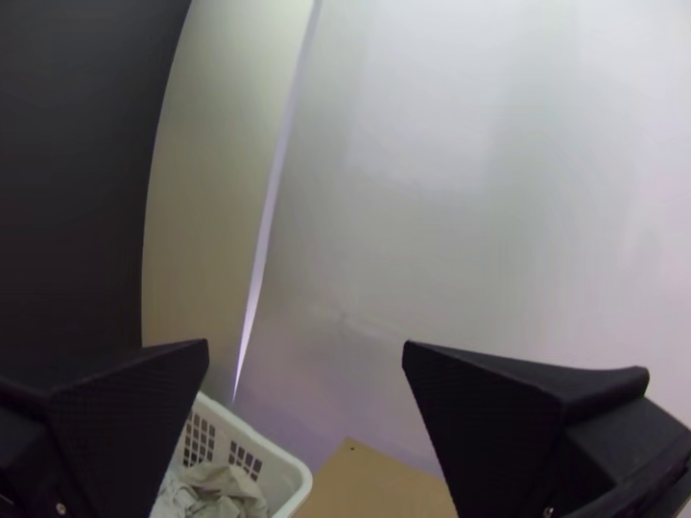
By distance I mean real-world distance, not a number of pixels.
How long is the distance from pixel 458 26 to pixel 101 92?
3.286ft

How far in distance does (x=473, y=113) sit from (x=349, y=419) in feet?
2.335

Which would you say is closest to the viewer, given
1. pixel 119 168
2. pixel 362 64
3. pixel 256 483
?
pixel 256 483

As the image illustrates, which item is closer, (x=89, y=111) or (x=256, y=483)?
(x=256, y=483)

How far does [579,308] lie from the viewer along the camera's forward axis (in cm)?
49.5

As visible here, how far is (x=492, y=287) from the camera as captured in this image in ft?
1.868

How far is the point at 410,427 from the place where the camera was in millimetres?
660

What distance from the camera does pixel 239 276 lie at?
0.838m

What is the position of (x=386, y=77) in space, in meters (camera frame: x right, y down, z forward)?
(0.094, -0.374, 0.608)

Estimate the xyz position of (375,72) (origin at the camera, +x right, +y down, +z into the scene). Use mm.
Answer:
(74, -390, 616)

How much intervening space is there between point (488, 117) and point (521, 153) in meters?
0.091

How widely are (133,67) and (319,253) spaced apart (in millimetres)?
878

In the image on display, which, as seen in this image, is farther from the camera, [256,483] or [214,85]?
[214,85]

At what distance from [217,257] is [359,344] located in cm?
46.3

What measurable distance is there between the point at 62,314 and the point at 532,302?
131.6 cm

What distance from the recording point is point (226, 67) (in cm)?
79.1

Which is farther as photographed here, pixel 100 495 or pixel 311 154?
pixel 311 154

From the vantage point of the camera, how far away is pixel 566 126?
47.0cm

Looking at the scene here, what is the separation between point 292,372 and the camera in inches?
30.90

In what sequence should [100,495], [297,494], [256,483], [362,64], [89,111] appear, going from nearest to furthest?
1. [100,495]
2. [297,494]
3. [256,483]
4. [362,64]
5. [89,111]

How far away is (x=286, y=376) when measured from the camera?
0.796 m

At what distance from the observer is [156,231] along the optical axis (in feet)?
3.265

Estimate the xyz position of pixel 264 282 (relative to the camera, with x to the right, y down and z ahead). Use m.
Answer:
(-0.199, 0.058, 0.798)
